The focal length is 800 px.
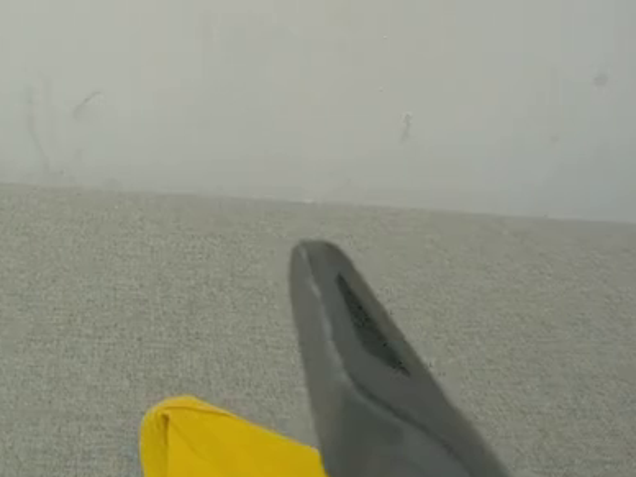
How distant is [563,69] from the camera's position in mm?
589

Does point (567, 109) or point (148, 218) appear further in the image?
point (567, 109)

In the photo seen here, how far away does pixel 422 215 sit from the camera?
463mm

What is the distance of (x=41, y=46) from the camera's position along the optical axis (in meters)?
0.529

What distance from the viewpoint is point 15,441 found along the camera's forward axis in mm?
253

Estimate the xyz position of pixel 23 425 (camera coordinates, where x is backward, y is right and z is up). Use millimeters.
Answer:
(-260, -98, -63)

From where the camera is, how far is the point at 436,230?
445 millimetres

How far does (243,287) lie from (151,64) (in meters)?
0.250

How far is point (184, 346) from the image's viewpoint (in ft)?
1.021

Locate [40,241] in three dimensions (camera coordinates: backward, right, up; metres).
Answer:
(-0.369, -0.132, -0.002)

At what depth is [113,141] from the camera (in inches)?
22.61

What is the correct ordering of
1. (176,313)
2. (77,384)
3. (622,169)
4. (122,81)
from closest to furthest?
1. (77,384)
2. (176,313)
3. (122,81)
4. (622,169)

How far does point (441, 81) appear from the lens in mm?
582

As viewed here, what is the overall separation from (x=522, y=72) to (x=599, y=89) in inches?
2.27

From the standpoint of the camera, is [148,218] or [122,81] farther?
[122,81]

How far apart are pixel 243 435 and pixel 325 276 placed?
153 millimetres

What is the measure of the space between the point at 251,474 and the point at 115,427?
0.196 ft

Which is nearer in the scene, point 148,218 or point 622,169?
point 148,218

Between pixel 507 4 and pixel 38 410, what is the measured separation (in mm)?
423

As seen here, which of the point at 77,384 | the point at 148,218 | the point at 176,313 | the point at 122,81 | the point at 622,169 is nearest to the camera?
the point at 77,384

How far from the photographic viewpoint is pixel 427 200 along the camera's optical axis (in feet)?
2.074

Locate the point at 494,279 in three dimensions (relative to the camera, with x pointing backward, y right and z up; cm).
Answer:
(-40.3, 8.1, -1.9)

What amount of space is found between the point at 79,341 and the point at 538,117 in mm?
410
